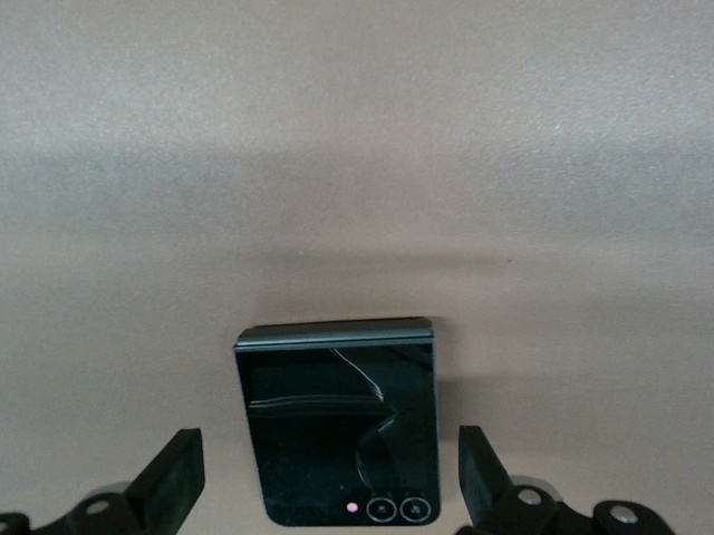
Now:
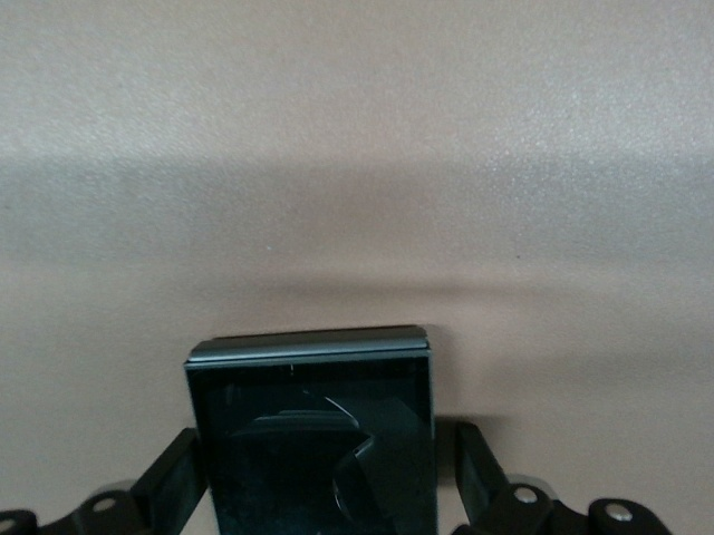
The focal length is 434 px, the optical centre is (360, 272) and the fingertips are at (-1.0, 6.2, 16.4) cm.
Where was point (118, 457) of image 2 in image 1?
[175, 421]
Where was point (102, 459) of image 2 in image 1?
[160, 421]
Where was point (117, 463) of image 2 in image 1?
[173, 426]
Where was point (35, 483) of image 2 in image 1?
[106, 439]
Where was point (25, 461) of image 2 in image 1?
[97, 421]
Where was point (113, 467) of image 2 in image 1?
[170, 428]
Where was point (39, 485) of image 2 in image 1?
[109, 442]
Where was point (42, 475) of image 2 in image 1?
[111, 433]
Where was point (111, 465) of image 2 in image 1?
[168, 428]
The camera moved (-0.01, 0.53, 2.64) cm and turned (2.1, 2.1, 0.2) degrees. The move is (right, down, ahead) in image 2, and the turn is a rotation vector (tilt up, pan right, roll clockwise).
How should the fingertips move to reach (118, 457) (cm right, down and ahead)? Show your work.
In image 1: (175, 421)
Lens distortion: small
Without the rotation = (175, 421) rotated by (-2.1, -2.1, -0.2) degrees = (154, 442)
Disparity in x = 154 - 118 = 36 px
Pixels from centre = 154 - 360 = -206 px
Depth = (focal length * move right - pixels from centre * move ahead) / disparity = (434 * (-0.01) - (-206) * 2.64) / 36 = (-4.34 - (-543.84)) / 36 = 539.5 / 36 = 15.0 cm
Right of the camera ~ -8.5 cm
Down from the camera ~ 6.5 cm
Offset = (right, down, depth) - fingertips = (-8.5, 6.5, 15.0) - (-1.0, 6.2, 16.4) = (-7.5, 0.3, -1.4) cm
If I closed now, would that point be between the fingertips? no
